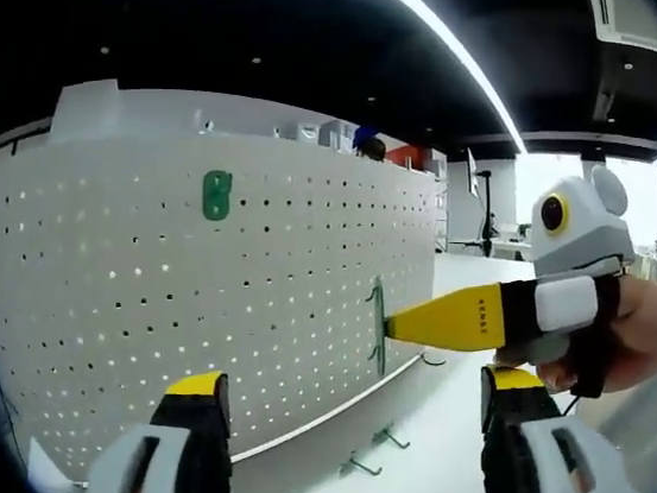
Find out if point (403, 193) is farther than 0.7 m from the camera
Answer: no
Please report the distance between the lens and point (370, 436). Roughly is fine.
Answer: around 0.27 m
Camera-to-point (406, 361) range? Roughly is fine.
Answer: around 0.45 m
